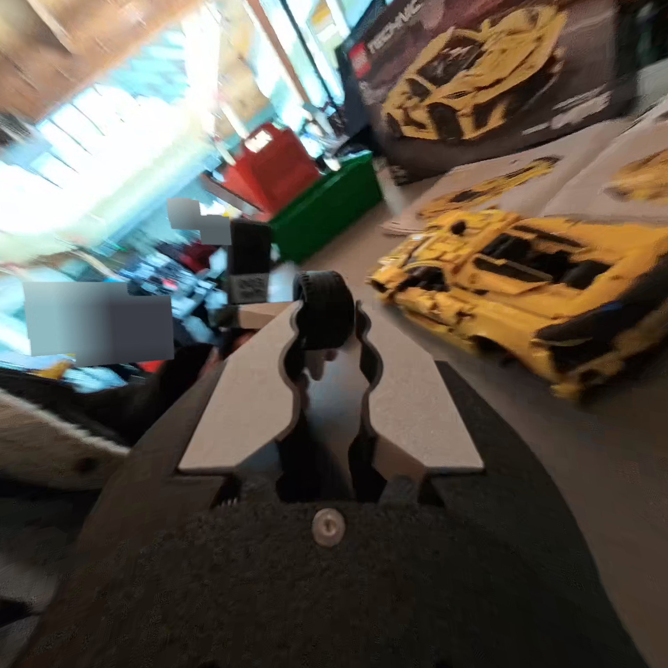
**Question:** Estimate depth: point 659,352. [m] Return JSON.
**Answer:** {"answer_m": 0.158}

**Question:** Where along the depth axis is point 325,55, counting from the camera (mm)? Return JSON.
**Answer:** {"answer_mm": 4817}

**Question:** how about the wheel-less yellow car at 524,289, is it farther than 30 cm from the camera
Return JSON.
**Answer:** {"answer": false}

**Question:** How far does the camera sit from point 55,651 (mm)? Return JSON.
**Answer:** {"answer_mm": 39}

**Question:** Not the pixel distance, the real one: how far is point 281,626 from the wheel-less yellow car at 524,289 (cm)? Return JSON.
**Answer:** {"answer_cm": 20.0}

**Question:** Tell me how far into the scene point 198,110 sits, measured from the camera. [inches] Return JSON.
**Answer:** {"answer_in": 191.3}

